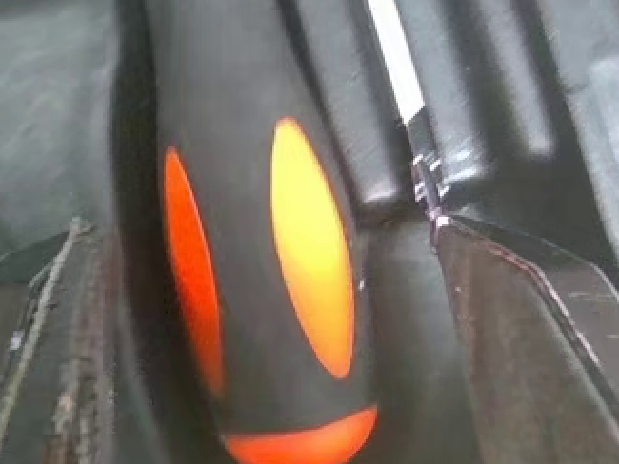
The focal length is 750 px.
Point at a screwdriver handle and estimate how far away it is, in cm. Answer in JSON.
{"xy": [252, 257], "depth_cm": 9.6}
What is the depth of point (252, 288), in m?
0.096
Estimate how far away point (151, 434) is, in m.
0.100
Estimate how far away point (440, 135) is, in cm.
10.9
